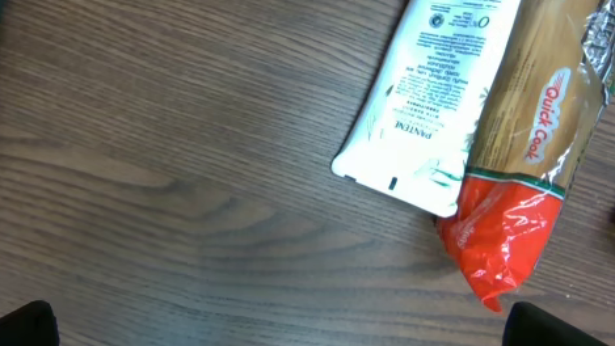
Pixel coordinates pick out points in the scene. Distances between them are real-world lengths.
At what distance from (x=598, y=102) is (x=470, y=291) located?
0.439 ft

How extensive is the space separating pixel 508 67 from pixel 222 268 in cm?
20.7

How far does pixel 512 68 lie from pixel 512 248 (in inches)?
3.85

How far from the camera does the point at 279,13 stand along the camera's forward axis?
0.880 feet

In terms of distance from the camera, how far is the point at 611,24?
224 mm

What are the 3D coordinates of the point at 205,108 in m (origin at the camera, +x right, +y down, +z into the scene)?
(-0.066, -0.041, 0.268)

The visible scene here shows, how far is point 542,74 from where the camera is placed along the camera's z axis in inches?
9.01

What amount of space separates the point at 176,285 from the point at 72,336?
0.08 m

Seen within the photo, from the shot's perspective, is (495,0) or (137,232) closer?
(495,0)

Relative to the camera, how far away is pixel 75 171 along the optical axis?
0.27 meters

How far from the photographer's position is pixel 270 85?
0.886 ft

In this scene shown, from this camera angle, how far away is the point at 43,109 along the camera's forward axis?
10.29 inches

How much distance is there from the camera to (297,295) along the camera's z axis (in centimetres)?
27.8

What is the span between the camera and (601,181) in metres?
0.29

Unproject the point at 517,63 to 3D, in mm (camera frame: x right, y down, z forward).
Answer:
(113, -59, 241)

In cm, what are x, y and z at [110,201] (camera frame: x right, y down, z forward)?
(-12.8, 1.8, 26.7)

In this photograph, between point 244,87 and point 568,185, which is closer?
point 568,185

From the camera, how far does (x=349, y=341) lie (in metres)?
0.28

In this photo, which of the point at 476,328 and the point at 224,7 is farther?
the point at 476,328

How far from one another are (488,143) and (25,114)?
11.15 inches

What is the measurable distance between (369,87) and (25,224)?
241mm
